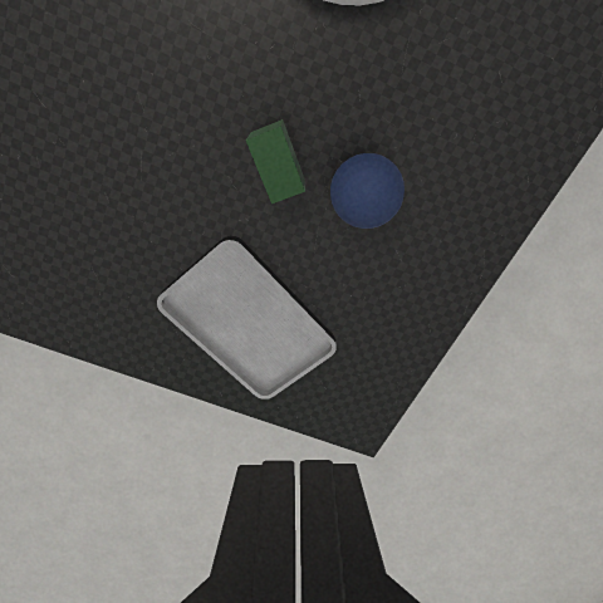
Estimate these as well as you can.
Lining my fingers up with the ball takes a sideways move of 52 millimeters right.
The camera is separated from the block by 341 millimeters.
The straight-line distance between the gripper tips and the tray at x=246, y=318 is 352 millimeters.
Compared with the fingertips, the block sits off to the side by 13 millimeters left.
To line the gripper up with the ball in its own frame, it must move 4 millimeters up.
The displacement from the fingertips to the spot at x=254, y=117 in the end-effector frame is 31 millimeters left, 48 millimeters up and 323 millimeters forward.
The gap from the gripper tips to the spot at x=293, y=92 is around 329 millimeters.
